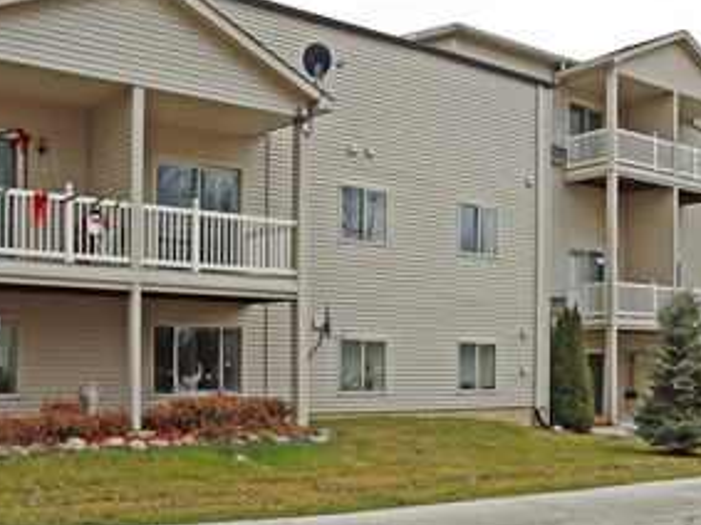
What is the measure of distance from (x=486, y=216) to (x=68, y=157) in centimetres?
1001

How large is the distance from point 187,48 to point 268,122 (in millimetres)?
2382

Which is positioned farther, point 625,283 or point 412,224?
point 625,283

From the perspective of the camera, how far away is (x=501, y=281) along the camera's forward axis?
26410mm

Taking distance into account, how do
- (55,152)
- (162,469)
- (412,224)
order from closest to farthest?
1. (162,469)
2. (55,152)
3. (412,224)

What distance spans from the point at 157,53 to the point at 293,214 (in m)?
3.96

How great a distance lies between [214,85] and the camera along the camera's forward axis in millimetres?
19253

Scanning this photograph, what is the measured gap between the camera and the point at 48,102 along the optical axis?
19.5m

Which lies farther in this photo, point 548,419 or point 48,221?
point 548,419

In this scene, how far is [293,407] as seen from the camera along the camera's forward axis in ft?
66.9

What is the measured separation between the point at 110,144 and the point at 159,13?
91.1 inches

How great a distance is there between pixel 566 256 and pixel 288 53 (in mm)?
11318

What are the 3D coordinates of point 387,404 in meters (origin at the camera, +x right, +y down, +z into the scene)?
(0.76, 2.82, 24.03)

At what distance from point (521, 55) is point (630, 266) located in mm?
7352

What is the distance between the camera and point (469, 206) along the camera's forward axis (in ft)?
84.8

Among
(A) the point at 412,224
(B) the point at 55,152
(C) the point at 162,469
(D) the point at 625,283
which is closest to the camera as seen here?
(C) the point at 162,469

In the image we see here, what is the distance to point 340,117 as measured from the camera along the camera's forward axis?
2349cm

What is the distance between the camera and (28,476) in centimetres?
1483

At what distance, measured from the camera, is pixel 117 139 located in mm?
19322

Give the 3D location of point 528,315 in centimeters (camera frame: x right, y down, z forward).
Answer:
(405, 121, 2697)

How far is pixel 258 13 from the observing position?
73.4 ft

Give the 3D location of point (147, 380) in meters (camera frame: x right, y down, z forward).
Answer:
(-3.41, 1.96, 20.67)

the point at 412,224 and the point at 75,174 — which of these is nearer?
the point at 75,174
